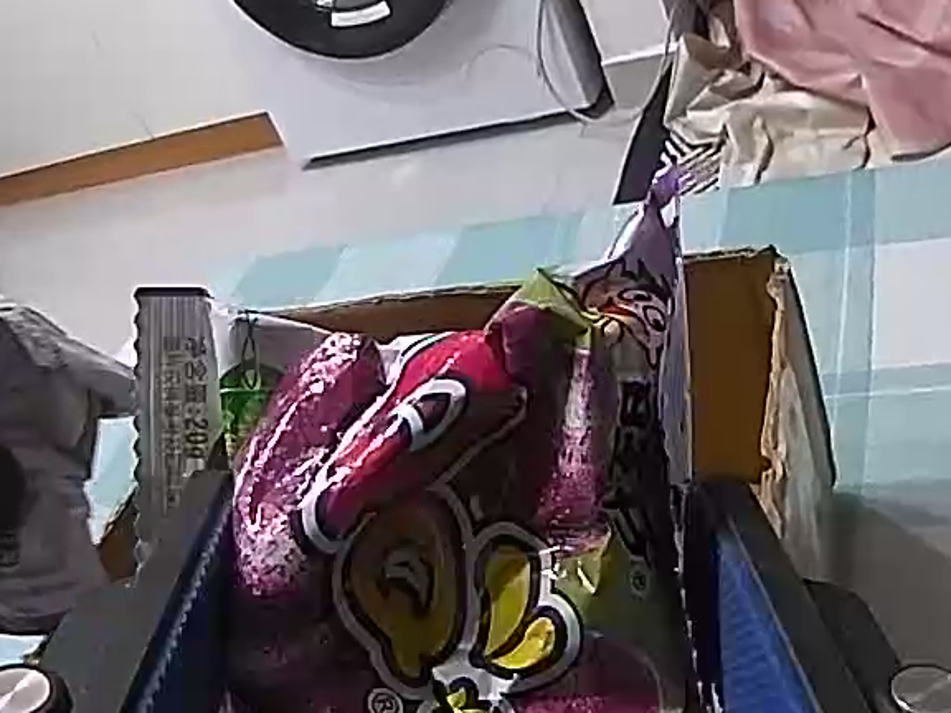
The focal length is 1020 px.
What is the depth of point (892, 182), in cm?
43.4
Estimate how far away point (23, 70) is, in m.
2.085
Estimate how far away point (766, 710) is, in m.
0.078
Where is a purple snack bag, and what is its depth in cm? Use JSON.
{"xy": [451, 618], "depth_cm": 9.1}
